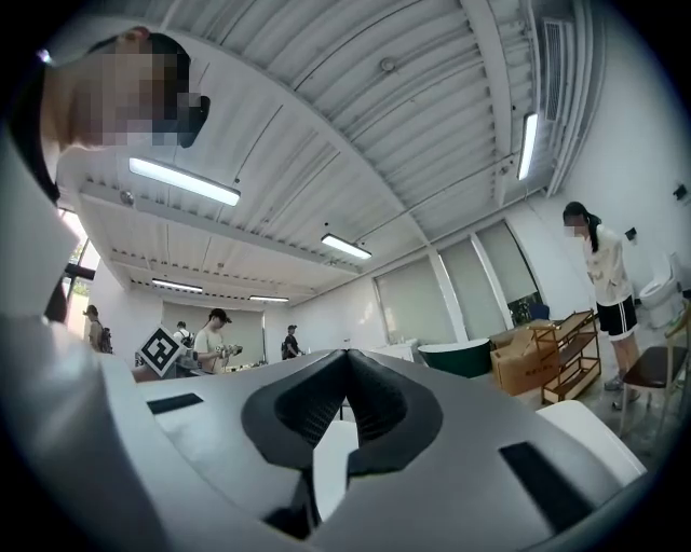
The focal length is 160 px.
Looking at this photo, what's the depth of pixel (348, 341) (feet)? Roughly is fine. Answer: 15 ft
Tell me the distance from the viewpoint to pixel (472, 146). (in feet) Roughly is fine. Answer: 5 ft
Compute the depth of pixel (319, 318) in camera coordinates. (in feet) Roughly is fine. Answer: 18 ft
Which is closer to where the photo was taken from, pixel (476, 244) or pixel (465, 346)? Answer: Pixel (465, 346)
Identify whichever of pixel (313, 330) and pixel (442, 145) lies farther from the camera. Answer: Pixel (313, 330)
